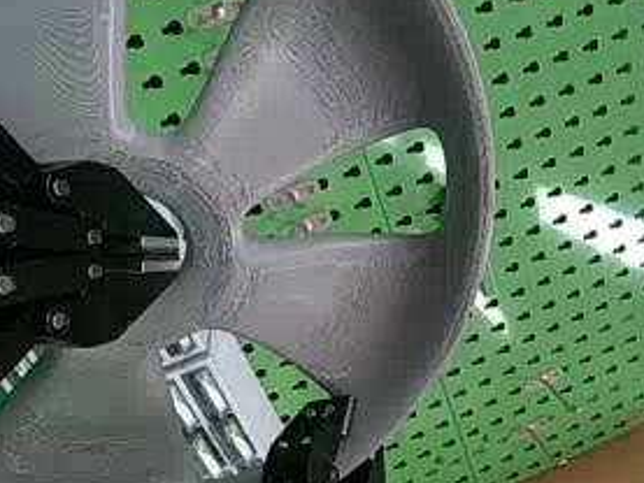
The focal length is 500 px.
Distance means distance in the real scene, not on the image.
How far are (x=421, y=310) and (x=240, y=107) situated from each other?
0.403 feet

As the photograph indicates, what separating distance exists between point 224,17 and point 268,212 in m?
0.254

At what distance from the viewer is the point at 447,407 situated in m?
0.874

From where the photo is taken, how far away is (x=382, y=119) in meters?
0.209

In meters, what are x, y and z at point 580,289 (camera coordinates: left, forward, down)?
(-0.451, 0.831, 0.083)

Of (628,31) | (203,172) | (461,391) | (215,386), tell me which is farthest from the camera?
(461,391)

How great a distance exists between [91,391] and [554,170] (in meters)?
0.731

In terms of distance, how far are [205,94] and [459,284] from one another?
13.3 centimetres

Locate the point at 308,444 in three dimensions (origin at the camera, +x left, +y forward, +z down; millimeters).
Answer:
(6, 216, 88)

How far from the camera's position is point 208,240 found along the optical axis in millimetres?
184

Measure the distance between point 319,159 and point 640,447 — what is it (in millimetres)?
1063

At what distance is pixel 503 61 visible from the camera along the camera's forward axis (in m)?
0.691

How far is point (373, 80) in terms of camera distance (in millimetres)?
201

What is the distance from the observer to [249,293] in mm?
203

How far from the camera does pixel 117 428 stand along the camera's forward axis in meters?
0.219

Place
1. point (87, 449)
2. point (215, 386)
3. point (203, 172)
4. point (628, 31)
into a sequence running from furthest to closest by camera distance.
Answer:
1. point (628, 31)
2. point (215, 386)
3. point (87, 449)
4. point (203, 172)

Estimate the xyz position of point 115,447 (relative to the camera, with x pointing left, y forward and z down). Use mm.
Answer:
(88, 223, 89)

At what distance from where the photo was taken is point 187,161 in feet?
0.576

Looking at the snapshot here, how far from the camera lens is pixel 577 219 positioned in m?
0.786

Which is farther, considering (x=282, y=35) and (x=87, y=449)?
(x=87, y=449)

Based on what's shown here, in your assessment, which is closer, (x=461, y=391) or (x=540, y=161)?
(x=540, y=161)

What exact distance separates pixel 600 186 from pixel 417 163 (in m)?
0.318

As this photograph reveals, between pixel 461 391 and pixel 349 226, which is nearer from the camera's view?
pixel 349 226
